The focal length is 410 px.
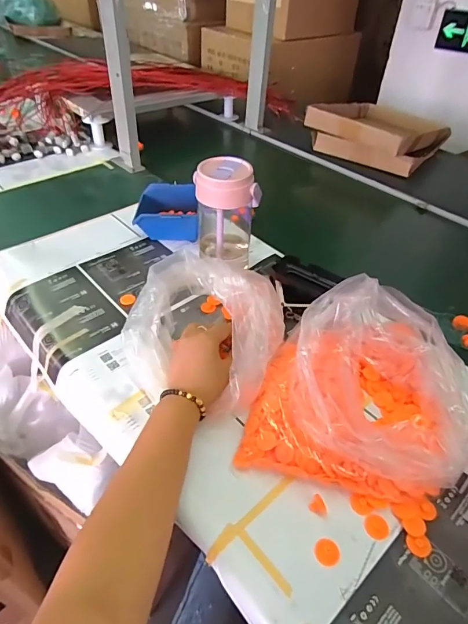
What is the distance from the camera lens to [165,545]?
1.186ft

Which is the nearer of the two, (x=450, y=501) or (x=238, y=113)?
(x=450, y=501)

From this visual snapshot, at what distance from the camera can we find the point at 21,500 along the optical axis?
0.791 m

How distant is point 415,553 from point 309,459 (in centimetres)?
12.4

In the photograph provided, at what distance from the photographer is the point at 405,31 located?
178.7 cm

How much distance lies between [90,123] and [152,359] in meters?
0.740

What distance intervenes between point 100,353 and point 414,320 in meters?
0.408

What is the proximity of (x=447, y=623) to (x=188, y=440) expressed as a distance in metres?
0.274

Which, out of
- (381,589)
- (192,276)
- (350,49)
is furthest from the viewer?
(350,49)

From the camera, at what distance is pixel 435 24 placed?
5.572ft

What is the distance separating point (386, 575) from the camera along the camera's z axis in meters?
0.371

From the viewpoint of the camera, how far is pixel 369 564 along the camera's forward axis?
1.237ft

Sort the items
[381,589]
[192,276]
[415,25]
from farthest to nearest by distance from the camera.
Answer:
[415,25] → [192,276] → [381,589]

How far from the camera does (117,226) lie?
30.14 inches

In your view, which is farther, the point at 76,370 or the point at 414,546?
the point at 76,370

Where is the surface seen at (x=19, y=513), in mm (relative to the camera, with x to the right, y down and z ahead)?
(-412, 389, 788)

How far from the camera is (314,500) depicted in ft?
1.341

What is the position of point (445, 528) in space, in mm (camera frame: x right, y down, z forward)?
(207, 212, 400)

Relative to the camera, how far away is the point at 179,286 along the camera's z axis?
0.589 meters

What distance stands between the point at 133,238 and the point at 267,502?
0.519 m

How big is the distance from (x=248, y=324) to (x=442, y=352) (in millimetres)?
225

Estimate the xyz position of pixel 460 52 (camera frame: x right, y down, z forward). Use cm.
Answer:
(94.8, -108.6, 171.3)

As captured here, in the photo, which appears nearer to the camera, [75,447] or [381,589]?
[381,589]
